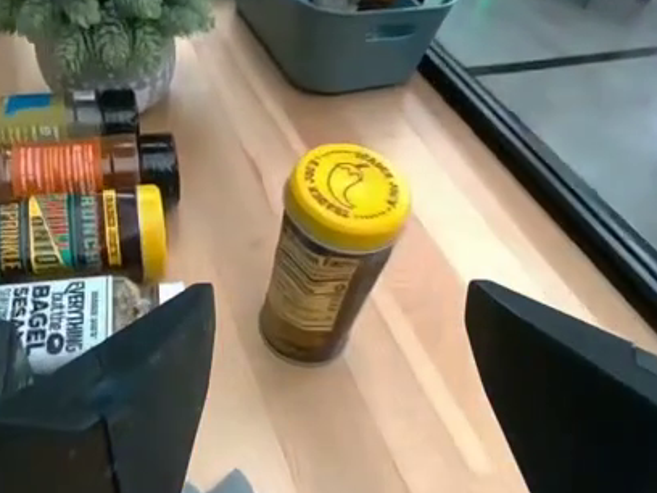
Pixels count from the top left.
What distance is the yellow-lidded jar from the camera at?
Answer: 20.5 centimeters, roughly.
Please work out how wide the yellow-lidded jar is.
Answer: I'd put it at 4.7 centimeters.
